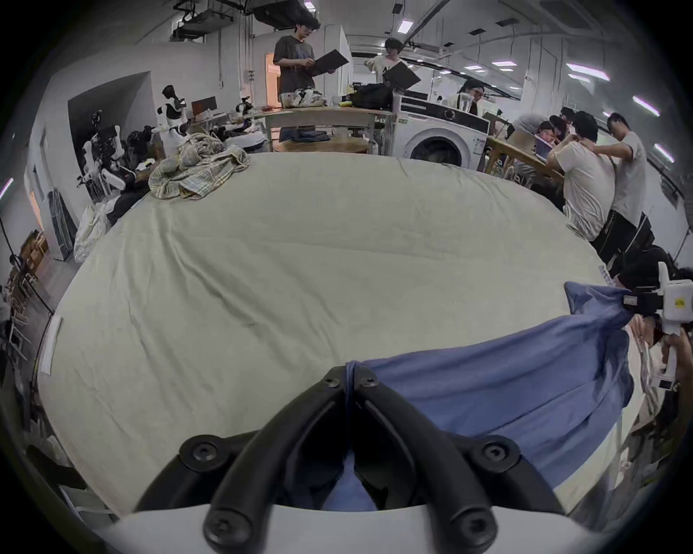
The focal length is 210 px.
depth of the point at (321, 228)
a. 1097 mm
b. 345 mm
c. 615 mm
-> b.
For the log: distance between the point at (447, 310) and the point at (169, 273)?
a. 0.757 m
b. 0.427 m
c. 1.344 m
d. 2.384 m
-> b.
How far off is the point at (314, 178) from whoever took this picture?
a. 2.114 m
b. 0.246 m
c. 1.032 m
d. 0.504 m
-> d.
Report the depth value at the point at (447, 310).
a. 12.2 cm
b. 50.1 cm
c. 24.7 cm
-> c.
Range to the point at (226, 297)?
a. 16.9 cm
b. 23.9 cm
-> b.
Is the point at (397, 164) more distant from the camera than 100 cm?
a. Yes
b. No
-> b.
